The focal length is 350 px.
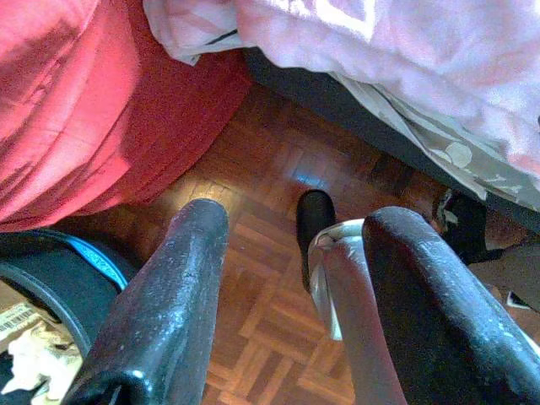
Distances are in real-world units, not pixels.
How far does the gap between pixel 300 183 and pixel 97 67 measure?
42.2cm

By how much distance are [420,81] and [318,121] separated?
0.399 metres

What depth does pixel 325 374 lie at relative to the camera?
2.233ft

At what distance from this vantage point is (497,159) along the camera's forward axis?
347 mm

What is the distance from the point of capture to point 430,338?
64 millimetres

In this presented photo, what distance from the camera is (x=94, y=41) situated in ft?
0.903

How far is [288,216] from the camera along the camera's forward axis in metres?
0.658

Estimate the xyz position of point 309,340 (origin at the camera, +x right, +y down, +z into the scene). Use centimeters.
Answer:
(7.8, 27.8, 67.6)

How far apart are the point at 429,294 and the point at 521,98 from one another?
0.216 meters

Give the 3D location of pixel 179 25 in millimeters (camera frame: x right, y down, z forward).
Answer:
(-80, -155, 304)

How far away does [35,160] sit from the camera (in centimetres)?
26.4

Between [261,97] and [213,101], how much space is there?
5.17 inches

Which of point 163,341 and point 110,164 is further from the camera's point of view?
point 110,164

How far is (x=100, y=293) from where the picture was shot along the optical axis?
0.469m

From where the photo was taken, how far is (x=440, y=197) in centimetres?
64.6

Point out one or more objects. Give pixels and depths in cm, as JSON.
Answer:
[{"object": "floor", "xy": [254, 245], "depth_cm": 66.5}]

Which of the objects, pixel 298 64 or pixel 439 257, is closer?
pixel 439 257

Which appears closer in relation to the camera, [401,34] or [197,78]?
[401,34]
